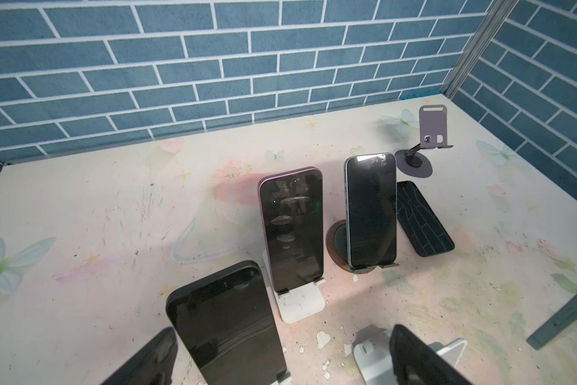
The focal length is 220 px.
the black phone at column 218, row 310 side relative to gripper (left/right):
Left
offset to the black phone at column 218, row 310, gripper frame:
2 in to the left; 2 in down; 2 in forward
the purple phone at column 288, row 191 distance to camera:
9 in
